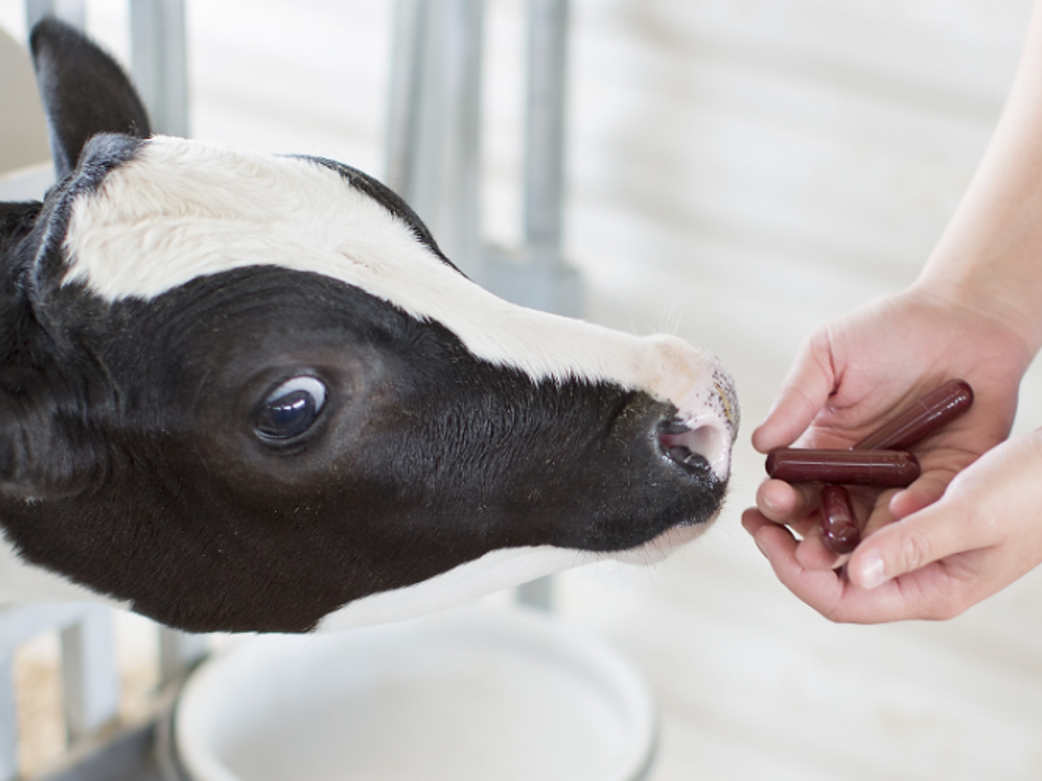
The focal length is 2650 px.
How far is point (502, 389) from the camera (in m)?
1.256
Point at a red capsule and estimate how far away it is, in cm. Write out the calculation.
Pixel: (844, 467)
Edge pixels: (767, 464), (916, 469)
Span in pixels = √((916 − 767)² + (469 − 464)²) = 149 px
Actual span ≈ 7.2 cm
Depth = focal length × actual span / span in pixels = 2650 × 7.2 / 149 = 128.1 cm
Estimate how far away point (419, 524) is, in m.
1.281
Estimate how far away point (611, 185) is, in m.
1.883
